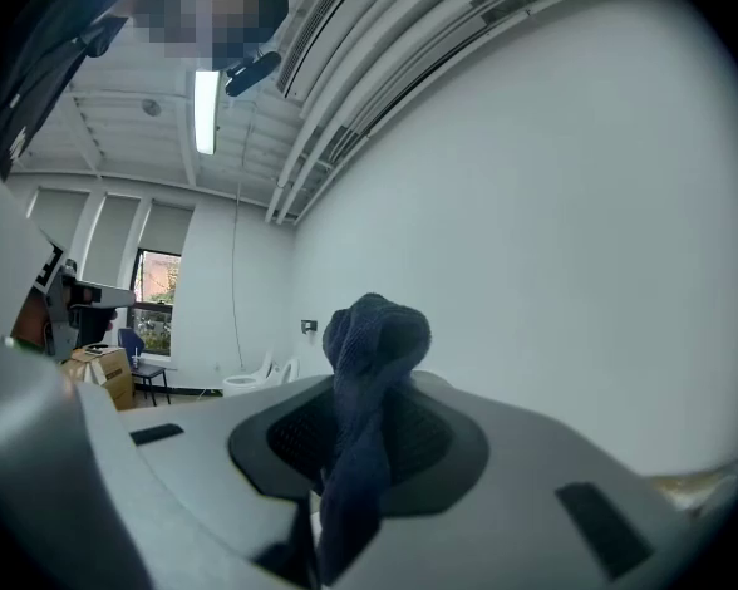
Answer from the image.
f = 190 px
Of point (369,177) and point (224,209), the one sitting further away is point (224,209).
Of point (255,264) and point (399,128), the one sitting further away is point (255,264).
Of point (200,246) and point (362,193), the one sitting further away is point (200,246).
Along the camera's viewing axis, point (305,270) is 2.05 m out.
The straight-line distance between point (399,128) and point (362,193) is 0.52 m.
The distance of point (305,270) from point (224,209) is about 1.64 m.
